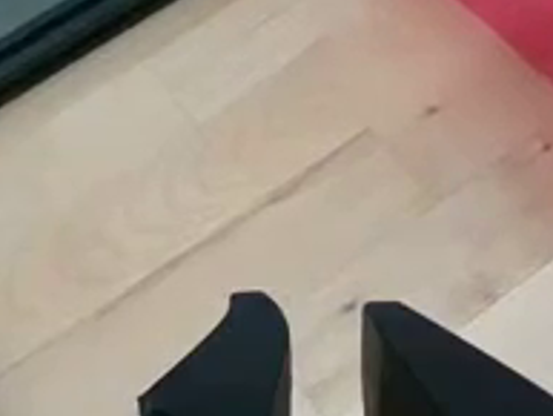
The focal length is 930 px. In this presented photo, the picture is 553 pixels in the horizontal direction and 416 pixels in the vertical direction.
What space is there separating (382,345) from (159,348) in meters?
0.303

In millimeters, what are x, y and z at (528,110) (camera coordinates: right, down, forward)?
(111, -44, 419)

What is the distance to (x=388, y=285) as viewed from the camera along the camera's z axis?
0.390 m

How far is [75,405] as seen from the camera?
14.93 inches

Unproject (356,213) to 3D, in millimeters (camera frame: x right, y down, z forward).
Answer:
(34, 2, 404)

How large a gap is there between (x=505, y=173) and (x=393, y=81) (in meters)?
0.067

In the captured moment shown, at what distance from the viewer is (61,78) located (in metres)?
0.447

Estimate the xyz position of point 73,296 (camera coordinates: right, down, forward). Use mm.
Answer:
(-89, 38, 399)

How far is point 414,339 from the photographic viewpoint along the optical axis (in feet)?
0.300

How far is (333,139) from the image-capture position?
421mm

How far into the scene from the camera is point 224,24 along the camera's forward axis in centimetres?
45.2

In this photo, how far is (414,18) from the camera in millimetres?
445

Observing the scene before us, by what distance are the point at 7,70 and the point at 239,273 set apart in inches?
5.93

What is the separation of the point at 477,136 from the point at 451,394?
34.7 cm

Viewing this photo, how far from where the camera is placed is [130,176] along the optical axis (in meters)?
0.421

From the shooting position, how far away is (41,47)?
0.439 m

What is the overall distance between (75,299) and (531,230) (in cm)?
19.5
